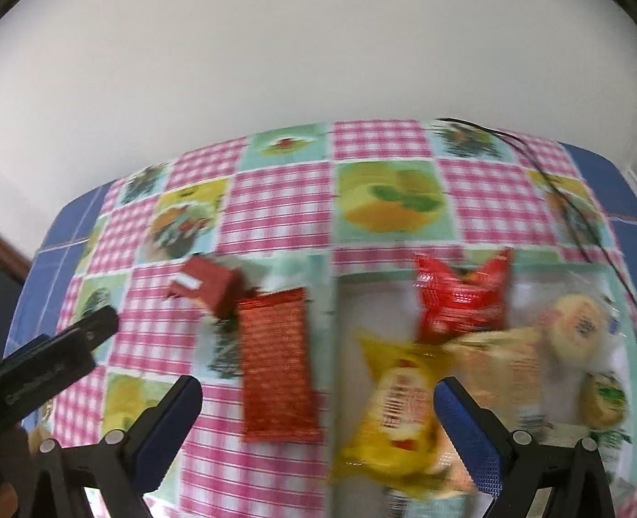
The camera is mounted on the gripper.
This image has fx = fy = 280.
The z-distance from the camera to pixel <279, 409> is 7.1 inches.
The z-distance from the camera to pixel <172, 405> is 3.1 inches.
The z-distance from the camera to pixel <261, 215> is 11.4 inches.
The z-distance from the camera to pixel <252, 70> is 12.2 inches.
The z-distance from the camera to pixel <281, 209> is 11.4 inches.
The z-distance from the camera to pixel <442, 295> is 6.8 inches.
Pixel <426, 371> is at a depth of 5.6 inches.
